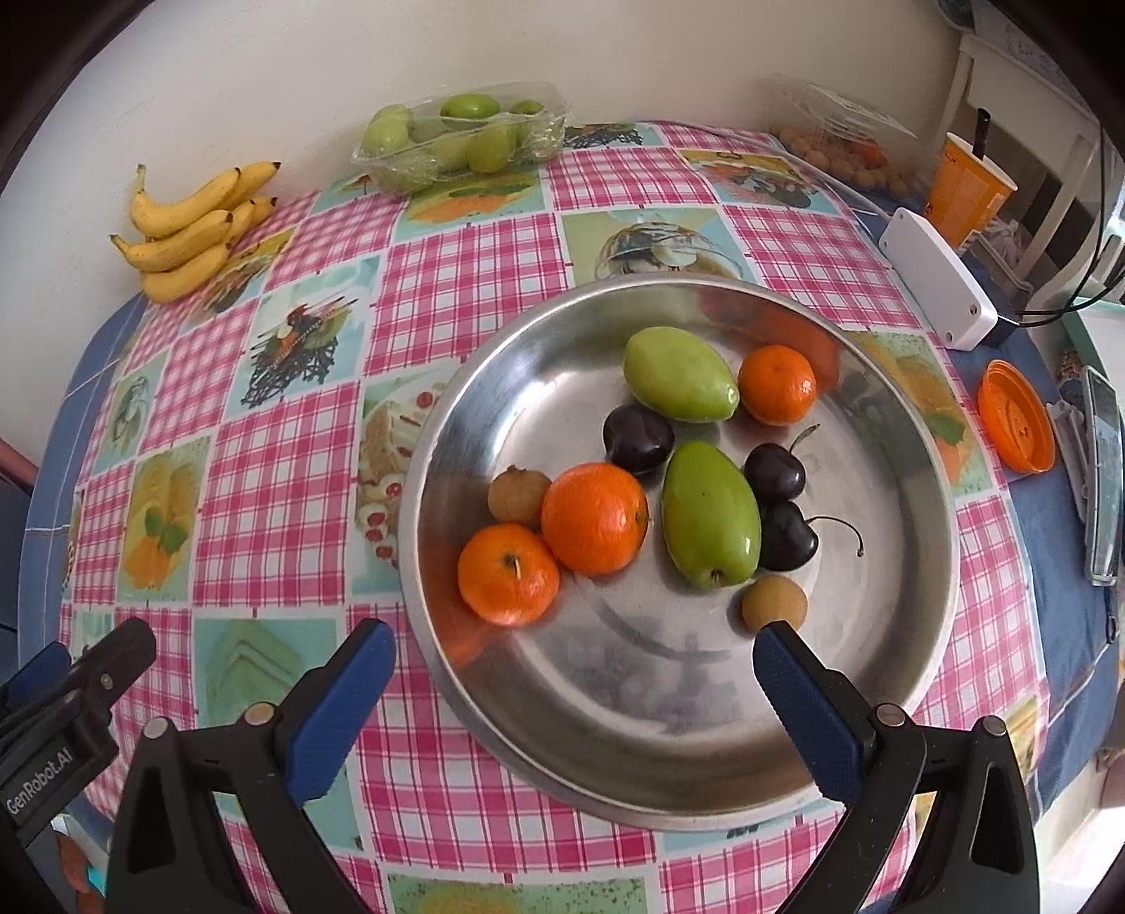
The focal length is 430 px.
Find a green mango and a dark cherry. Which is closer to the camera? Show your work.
Green mango: pixel (709, 509), depth: about 14.4 cm
Dark cherry: pixel (638, 436), depth: about 17.1 cm
Comparison: 14.4 < 17.1
Answer: green mango
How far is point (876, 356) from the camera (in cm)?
20.4
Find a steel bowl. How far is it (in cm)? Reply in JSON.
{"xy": [631, 706], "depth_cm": 15.3}
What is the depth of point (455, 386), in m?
0.17
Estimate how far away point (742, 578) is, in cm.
14.4
